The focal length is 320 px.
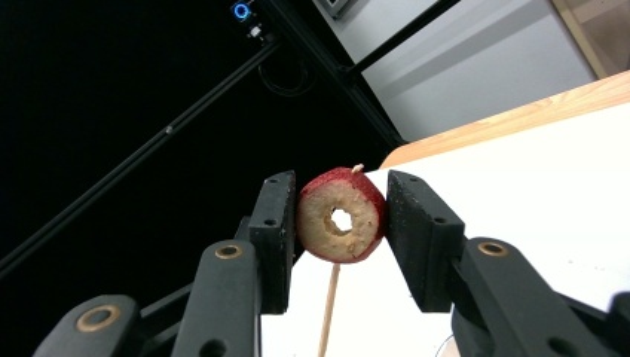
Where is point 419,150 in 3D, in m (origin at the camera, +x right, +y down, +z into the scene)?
(0.181, -0.046, 0.554)

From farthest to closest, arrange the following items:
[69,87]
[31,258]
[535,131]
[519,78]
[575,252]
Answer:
[519,78] > [69,87] > [31,258] > [535,131] > [575,252]

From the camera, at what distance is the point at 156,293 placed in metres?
1.238

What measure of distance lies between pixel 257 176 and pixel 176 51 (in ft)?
2.050

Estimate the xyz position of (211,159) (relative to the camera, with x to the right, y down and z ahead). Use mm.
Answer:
(-437, -77, 1376)

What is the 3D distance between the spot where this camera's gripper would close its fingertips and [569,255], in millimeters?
202

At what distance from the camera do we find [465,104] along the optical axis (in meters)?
1.573

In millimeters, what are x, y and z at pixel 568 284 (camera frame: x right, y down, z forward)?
(162, 68, 204)

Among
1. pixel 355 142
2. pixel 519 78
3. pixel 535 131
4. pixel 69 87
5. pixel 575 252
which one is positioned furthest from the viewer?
pixel 355 142

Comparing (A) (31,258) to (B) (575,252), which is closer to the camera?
(B) (575,252)

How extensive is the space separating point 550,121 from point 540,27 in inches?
45.60

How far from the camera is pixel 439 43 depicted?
148.1 centimetres

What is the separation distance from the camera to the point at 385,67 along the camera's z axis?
172.6 cm

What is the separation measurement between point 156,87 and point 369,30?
1.027 m

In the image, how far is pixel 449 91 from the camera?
158.5cm

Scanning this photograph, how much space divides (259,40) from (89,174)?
3.001 feet

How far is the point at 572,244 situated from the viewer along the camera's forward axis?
0.729 ft

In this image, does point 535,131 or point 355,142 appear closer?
point 535,131

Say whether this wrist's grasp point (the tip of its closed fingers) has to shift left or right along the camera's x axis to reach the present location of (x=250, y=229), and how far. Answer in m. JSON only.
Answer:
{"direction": "left", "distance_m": 0.023}

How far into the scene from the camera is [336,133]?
1.657 meters

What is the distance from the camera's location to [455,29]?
1.401 m

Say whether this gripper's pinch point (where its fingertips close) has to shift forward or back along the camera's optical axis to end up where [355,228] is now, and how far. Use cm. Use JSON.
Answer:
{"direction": "back", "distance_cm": 2.7}

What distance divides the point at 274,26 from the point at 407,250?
62.33 inches

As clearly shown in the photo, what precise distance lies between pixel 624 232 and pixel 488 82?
1451mm

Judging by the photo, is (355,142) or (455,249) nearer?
(455,249)

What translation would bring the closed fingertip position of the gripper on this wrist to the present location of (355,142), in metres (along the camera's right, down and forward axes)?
(0.208, -0.195, 1.582)

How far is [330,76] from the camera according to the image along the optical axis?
1.489 m
